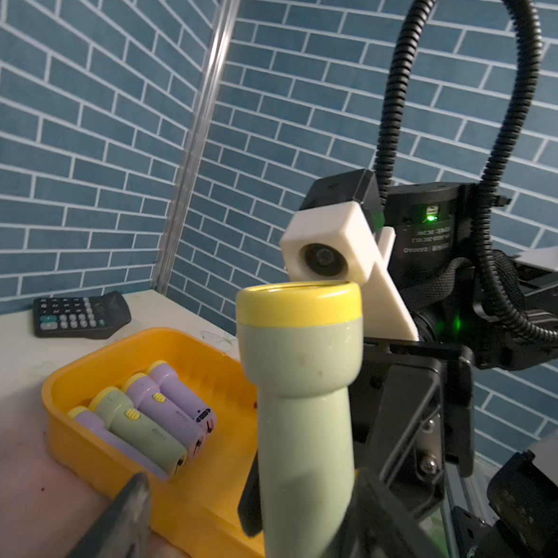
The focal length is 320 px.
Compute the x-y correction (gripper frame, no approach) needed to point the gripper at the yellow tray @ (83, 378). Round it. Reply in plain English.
You'd move 19 centimetres to the left and 16 centimetres down.
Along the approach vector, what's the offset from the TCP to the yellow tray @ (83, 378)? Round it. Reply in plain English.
Something like 22 centimetres.
